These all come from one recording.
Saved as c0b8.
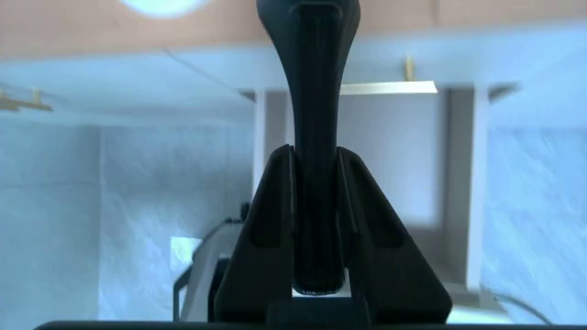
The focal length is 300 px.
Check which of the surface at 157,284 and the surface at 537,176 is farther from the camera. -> The surface at 157,284 is the farther one.
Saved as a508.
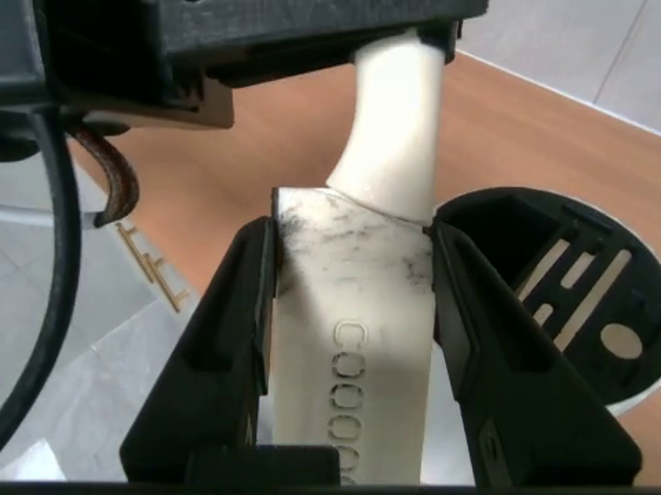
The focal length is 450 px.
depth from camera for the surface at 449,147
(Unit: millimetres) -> Looks like 666 millimeters.
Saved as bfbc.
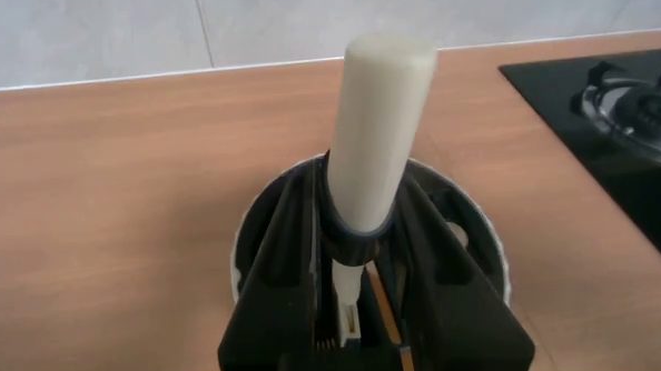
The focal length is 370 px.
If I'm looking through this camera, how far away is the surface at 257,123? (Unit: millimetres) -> Roughly 566 millimeters.
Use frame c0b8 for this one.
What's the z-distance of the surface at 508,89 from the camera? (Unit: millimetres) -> The surface at 508,89 sits about 461 millimeters away.
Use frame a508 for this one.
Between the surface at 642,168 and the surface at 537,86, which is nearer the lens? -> The surface at 642,168.
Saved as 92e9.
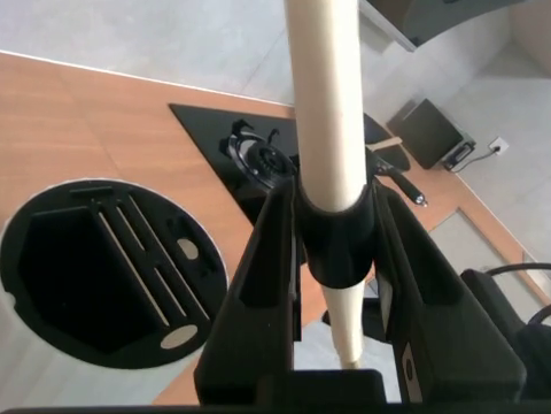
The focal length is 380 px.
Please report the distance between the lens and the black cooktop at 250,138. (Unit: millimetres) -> 765 millimeters from the camera.
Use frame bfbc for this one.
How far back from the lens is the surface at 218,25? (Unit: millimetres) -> Around 578 millimeters.
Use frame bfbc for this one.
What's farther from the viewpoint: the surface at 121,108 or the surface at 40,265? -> the surface at 121,108
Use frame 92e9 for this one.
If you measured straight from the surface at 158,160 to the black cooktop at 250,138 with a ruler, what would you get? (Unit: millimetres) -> It's about 208 millimeters.
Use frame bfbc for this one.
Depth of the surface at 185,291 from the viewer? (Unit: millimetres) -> Its depth is about 388 millimeters.
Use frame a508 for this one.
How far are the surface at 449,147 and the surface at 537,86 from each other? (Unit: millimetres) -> Roughly 224 millimeters in a straight line.
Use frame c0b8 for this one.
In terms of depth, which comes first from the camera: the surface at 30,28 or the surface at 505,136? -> The surface at 30,28 is closest.
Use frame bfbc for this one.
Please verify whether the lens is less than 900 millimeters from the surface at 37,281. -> yep
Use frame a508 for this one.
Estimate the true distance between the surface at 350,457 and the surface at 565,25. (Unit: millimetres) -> I'd say 758 millimeters.
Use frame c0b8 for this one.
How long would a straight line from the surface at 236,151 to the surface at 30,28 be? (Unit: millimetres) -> Best guess: 857 millimeters.
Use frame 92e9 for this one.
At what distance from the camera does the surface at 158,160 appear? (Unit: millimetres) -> Roughly 621 millimeters from the viewpoint.
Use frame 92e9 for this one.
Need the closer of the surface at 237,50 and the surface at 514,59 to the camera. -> Looks like the surface at 237,50.
